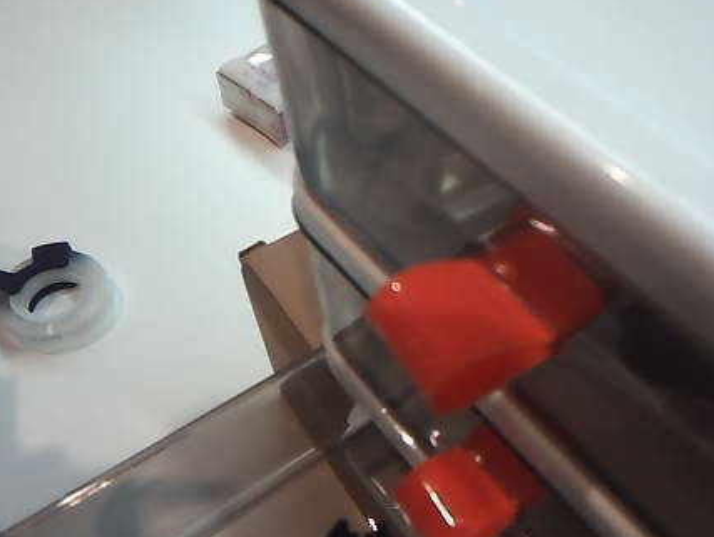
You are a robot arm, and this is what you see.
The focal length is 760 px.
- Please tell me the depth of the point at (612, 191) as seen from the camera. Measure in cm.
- 6.3 cm.
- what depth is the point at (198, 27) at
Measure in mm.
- 513 mm.
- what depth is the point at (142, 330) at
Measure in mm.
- 361 mm.
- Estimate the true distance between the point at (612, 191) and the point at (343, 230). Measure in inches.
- 2.6 in.
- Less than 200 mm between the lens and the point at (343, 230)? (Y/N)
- Y.
